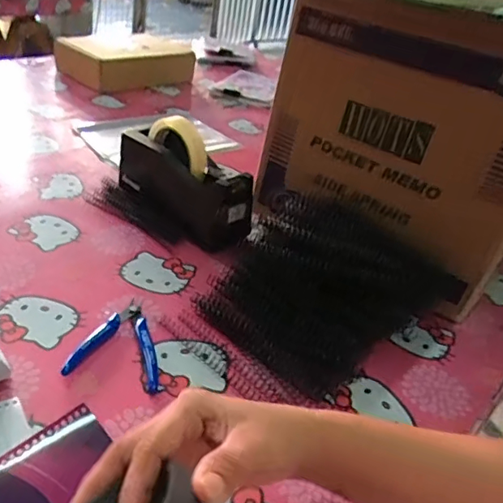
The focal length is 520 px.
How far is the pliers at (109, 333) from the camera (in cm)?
51.1
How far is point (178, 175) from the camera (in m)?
0.65
